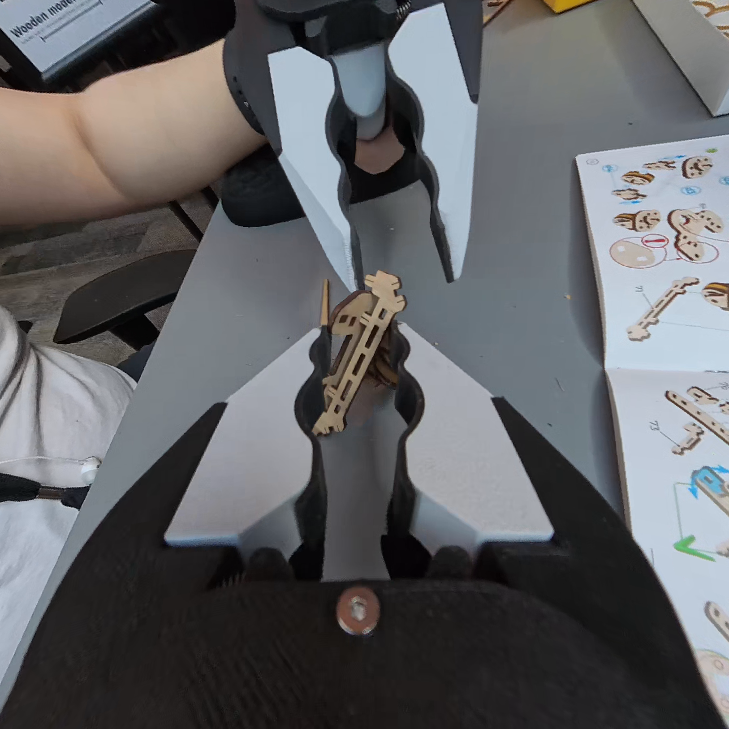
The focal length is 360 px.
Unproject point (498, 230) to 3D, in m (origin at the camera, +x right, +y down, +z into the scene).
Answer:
(0.080, -0.080, 0.214)

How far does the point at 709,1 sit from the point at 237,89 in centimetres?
35.2

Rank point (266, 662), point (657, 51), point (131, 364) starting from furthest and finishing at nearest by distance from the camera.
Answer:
point (131, 364) > point (657, 51) > point (266, 662)

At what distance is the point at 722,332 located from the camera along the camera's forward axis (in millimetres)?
145

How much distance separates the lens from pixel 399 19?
0.141m

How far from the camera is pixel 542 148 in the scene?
238 millimetres

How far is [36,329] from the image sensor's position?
1638mm

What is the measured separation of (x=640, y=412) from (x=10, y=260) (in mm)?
2933

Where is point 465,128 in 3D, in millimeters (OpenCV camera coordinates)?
(37, -87, 132)

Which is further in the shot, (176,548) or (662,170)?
(662,170)

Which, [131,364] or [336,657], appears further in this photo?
[131,364]

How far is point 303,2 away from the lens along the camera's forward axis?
13.6cm

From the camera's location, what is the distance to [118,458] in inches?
8.31

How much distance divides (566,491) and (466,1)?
172 millimetres

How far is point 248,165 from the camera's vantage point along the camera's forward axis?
0.987 feet

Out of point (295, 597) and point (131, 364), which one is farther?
point (131, 364)

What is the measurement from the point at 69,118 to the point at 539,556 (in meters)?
0.425

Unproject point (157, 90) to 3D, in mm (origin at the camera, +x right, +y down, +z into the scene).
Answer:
(-158, -208, 271)

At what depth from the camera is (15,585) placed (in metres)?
0.233

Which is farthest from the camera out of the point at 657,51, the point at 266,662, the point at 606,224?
the point at 657,51

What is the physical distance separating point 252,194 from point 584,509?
0.292 metres

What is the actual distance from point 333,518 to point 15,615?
23.9 cm

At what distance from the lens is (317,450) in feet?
0.266
